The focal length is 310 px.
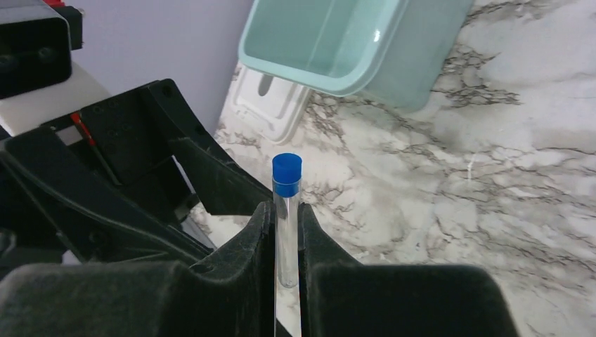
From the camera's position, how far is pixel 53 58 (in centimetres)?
16.3

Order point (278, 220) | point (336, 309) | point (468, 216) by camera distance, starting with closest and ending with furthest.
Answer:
point (336, 309), point (278, 220), point (468, 216)

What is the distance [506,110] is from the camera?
0.288 metres

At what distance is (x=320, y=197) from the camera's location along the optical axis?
0.439m

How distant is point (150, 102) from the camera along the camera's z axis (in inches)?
7.62

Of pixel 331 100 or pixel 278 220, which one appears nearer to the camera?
pixel 278 220

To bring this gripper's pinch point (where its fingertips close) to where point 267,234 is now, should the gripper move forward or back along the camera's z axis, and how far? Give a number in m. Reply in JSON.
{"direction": "back", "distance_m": 0.047}

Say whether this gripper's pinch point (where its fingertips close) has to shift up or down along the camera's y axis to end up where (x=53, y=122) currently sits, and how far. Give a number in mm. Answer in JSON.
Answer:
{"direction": "up", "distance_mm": 44}

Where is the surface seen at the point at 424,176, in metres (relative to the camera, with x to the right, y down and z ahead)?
(0.137, 0.007, 0.335)

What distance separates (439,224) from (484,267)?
5.6 centimetres

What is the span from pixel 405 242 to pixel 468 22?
24.9 cm

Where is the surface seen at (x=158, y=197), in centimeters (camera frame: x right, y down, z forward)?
(-9.3, 1.8, 20.1)

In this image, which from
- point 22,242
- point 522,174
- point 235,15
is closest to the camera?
point 22,242

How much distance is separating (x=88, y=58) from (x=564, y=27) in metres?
0.684

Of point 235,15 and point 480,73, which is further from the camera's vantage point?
point 235,15

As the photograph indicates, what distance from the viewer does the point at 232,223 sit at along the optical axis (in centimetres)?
58.9

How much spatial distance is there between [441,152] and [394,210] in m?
0.083

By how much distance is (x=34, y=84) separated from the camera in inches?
6.40

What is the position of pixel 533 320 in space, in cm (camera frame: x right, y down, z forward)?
(19.4, 12.5, 25.0)

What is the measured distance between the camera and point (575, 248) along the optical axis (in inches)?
9.41

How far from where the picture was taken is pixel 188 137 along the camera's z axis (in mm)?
192

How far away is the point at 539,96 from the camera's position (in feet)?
0.887

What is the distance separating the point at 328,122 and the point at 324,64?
8.7cm

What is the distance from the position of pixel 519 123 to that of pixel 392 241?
0.173 meters

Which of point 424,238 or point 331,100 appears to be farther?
point 331,100

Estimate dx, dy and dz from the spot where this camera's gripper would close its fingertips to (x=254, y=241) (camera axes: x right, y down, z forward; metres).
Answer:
(-0.009, 0.003, -0.055)

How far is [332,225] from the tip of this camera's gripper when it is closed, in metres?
0.276
